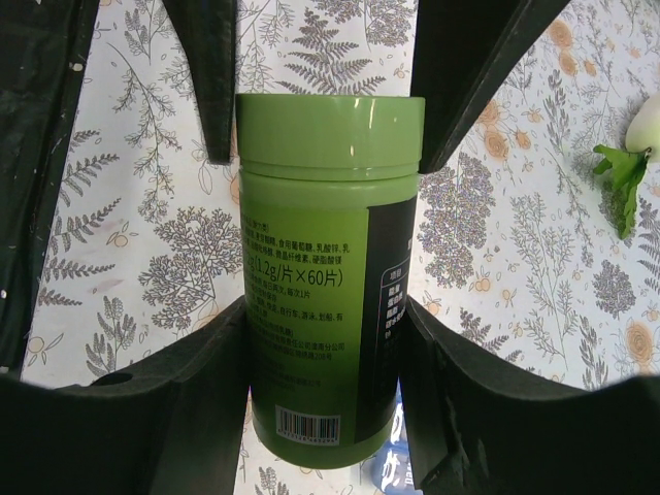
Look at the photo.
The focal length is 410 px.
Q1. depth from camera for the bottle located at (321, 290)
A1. 10.0 centimetres

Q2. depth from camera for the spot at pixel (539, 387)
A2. 6.7 centimetres

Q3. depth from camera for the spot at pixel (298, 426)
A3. 11.6 centimetres

